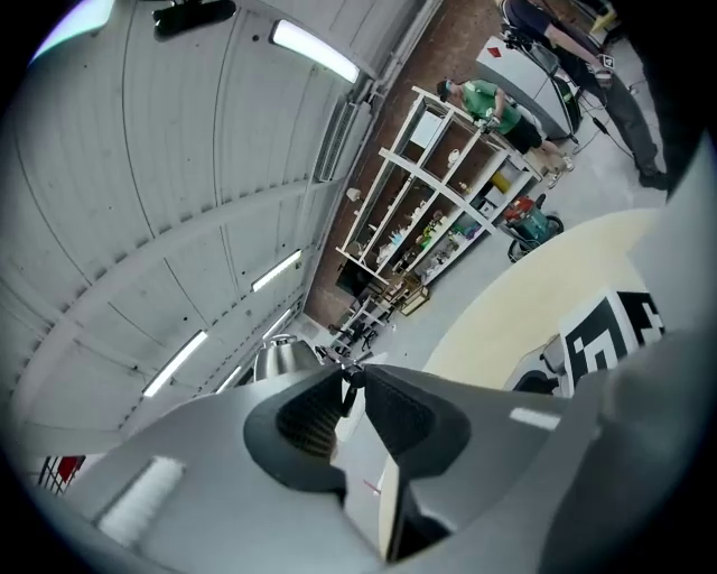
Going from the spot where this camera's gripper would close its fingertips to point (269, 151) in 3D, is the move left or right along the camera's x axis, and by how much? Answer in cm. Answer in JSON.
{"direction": "left", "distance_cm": 102.7}

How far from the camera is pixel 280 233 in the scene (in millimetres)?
3088

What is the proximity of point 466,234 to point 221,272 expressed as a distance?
154.76 inches

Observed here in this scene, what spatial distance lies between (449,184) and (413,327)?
257.5cm

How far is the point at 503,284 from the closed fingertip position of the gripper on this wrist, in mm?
665

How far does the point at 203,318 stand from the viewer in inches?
89.85

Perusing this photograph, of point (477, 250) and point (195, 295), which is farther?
point (477, 250)

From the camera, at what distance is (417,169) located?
2048mm

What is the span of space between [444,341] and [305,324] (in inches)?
222.39

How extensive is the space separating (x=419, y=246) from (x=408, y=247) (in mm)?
423

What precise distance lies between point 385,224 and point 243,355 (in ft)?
16.897

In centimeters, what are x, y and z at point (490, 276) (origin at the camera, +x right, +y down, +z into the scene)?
(162.2, -9.0, 169.2)

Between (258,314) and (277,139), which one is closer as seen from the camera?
(277,139)

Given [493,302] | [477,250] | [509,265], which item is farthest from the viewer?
[477,250]

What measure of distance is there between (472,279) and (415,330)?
123.3 cm

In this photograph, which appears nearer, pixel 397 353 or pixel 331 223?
pixel 397 353

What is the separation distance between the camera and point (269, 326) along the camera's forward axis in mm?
4896

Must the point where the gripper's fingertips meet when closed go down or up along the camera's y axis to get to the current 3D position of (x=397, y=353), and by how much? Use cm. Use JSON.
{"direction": "down", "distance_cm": 114.4}

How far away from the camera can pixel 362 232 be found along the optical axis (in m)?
3.692

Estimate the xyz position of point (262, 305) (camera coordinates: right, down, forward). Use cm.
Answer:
(-242.7, 57.8, 418.9)

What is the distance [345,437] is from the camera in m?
0.727

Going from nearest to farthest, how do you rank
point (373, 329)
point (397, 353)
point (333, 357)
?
1. point (397, 353)
2. point (333, 357)
3. point (373, 329)

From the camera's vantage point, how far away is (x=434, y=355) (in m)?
0.638

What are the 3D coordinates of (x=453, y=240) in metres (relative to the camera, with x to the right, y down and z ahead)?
(1.671, -0.731, 2.557)

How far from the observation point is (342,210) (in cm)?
368.9

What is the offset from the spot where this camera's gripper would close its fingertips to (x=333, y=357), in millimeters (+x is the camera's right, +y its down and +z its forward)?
(-501, 1726, 3790)

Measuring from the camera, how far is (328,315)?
6.091 m
